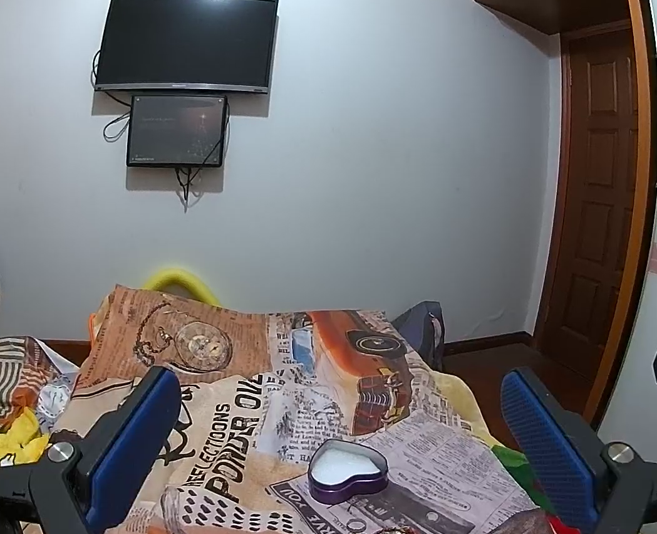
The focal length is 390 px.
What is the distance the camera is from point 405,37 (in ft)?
5.17

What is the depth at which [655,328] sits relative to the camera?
90.7 cm

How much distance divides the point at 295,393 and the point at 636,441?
1223mm

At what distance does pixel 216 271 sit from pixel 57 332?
0.82m

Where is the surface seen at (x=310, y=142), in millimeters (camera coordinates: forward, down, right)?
(1573, -526, -79)

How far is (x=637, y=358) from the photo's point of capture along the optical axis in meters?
0.96

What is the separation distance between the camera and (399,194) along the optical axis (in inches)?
68.97

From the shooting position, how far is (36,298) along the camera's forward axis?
1.34 meters

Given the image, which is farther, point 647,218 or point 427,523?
point 647,218

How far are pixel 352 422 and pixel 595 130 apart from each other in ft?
6.69

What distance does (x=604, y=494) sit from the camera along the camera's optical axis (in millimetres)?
56

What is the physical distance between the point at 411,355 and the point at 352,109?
3.765 ft

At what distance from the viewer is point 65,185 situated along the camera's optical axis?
4.243ft

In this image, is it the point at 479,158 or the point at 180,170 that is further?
the point at 479,158

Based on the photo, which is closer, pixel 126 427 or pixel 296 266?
pixel 126 427

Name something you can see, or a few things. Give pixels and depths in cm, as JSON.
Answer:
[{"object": "black television", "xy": [187, 44], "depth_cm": 125.5}, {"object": "smaller screen", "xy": [176, 131], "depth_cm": 133.2}]

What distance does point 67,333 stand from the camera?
4.674 ft

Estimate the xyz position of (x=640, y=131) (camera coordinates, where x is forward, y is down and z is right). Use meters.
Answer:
(0.884, -0.435, 1.007)
